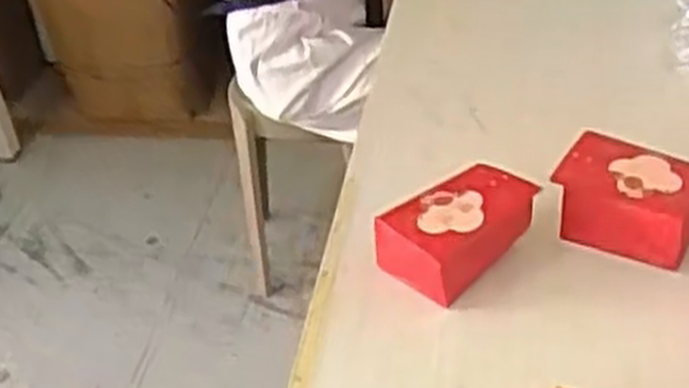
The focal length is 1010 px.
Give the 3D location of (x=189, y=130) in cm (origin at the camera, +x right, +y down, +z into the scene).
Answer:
(-44.9, -18.4, 295.2)

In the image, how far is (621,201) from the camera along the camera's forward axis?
1.070 m

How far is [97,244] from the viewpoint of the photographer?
2683mm

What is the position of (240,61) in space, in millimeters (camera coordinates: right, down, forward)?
(-203, -259, 1985)

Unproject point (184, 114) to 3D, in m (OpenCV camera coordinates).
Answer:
(-0.460, -0.231, 2.930)

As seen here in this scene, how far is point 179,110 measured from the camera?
2.935 meters

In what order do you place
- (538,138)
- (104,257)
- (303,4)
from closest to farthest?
1. (538,138)
2. (303,4)
3. (104,257)

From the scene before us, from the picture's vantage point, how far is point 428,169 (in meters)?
1.463

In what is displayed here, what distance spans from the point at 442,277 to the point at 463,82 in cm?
51.4

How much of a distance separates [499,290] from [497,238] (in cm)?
5.6

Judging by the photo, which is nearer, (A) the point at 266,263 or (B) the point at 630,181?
(B) the point at 630,181

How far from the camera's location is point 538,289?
1064 millimetres

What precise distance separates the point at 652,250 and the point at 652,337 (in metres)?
0.103

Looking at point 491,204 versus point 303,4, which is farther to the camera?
point 303,4

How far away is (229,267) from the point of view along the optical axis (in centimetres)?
240.5

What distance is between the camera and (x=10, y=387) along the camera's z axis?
2.364 metres

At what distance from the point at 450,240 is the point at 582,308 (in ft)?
0.505

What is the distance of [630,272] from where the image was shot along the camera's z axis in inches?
41.79

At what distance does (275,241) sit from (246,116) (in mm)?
389

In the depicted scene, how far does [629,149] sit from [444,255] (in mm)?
248

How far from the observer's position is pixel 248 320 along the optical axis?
2.326 m

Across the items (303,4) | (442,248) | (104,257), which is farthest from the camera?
(104,257)

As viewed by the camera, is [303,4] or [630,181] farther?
[303,4]
